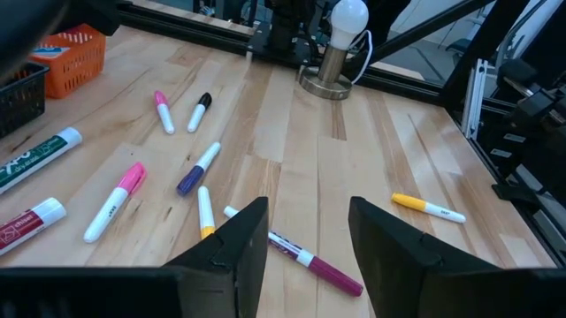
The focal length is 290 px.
Q1. With view-space z negative in front of the camera, would the lamp at (323, 82) or the purple marker at (189, 181) have a z of smaller magnitude? Answer the purple marker at (189, 181) or the lamp at (323, 82). Answer in JSON.
A1. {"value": "the purple marker"}

Q2. Answer true or false: the lamp at (323, 82) is to the right of the purple marker at (189, 181). Answer in JSON.
A2. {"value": "true"}

Q3. Looking from the camera, on which side of the lamp at (323, 82) would you find the purple marker at (189, 181), left or right? Answer in JSON.
A3. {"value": "left"}

Q4. Pulled directly away from the camera, would the lamp at (323, 82) lead the way ahead of the purple marker at (189, 181)? Answer in JSON.
A4. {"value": "yes"}

